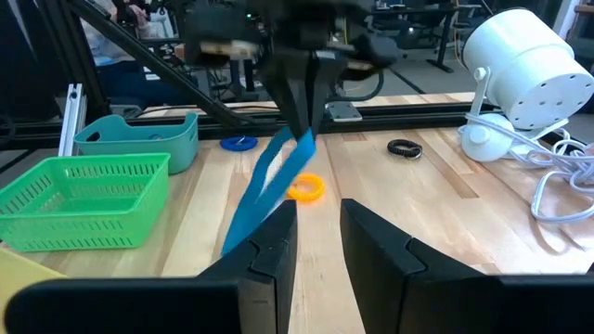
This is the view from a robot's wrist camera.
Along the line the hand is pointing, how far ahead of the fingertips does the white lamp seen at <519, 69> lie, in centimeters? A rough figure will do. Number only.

30

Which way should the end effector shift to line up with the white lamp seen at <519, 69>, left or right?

right

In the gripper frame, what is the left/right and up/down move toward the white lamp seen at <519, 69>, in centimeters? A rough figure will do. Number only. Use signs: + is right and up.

(27, 4)

